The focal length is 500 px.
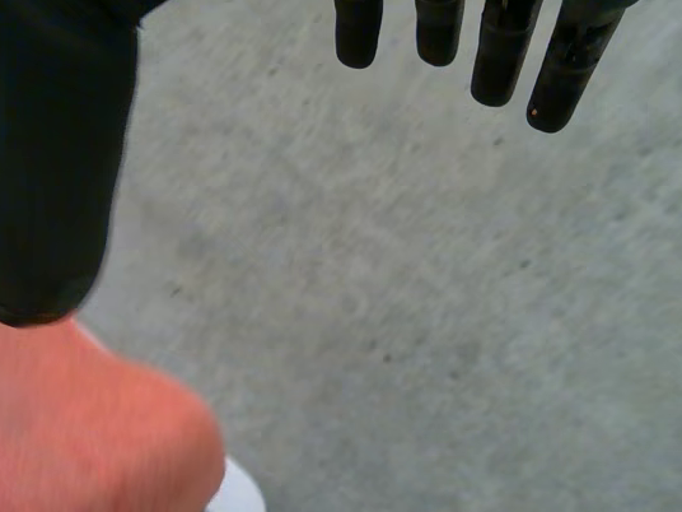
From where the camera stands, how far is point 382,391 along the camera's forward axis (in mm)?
560

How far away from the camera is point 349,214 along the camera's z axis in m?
0.552

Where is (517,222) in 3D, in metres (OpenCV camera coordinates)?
(0.188, -0.036, 0.533)

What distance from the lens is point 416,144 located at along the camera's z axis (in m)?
0.540

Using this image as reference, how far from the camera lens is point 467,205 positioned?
0.538 meters

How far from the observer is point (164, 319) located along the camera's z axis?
58.1 cm

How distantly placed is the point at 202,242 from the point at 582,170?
0.420 m

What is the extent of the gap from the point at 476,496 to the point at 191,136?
51.1 centimetres

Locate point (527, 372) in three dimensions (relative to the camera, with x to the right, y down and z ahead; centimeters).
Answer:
(20.0, 12.5, 54.2)

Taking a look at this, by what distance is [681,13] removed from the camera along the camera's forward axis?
19.76 inches

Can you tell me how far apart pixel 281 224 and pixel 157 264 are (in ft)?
0.506

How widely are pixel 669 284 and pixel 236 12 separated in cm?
55.1

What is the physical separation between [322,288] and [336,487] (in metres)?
0.226

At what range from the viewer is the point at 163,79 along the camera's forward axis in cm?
56.5

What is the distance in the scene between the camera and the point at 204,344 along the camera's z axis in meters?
0.578

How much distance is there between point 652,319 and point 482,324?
17.4cm

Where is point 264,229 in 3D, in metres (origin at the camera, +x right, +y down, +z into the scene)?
(-0.086, -0.029, 0.563)

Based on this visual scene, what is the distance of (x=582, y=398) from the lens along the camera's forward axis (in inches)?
21.15
